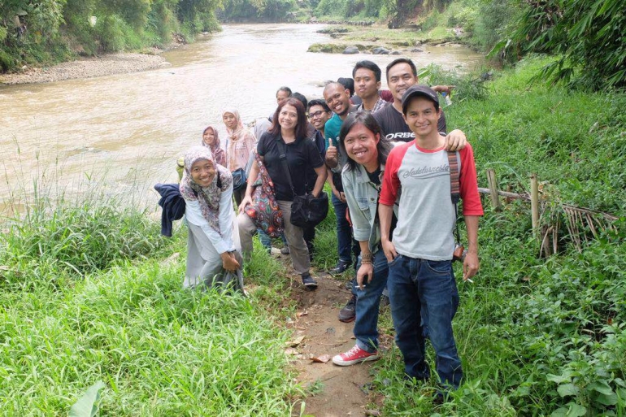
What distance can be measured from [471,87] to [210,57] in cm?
2024

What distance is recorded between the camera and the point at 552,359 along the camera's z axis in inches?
101

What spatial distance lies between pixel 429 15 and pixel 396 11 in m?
7.23

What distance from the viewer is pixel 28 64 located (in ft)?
65.4

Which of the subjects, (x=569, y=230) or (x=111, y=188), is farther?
(x=111, y=188)

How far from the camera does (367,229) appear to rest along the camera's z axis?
3049 millimetres

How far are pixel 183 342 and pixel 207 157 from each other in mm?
1269

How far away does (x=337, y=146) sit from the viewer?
4.11m

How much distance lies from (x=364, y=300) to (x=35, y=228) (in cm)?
359

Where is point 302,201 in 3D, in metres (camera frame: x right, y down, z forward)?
(-0.09, -0.06, 4.16)

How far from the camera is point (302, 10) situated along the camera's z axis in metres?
69.6

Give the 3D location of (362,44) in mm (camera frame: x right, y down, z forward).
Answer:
(2917, -9741, 29672)

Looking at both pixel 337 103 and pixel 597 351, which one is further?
pixel 337 103

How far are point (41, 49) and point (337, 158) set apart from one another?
70.5 feet

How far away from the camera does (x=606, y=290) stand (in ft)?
9.34

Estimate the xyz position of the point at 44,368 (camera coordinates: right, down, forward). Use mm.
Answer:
(-1624, 968, 3023)

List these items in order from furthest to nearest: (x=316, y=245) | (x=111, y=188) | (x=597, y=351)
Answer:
1. (x=111, y=188)
2. (x=316, y=245)
3. (x=597, y=351)

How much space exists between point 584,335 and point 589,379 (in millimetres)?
462

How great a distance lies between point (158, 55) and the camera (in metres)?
28.4

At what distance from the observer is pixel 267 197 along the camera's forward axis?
4.31 meters

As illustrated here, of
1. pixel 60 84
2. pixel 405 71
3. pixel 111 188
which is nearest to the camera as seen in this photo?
pixel 405 71

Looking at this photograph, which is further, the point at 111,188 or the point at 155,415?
the point at 111,188

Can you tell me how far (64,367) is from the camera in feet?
9.78
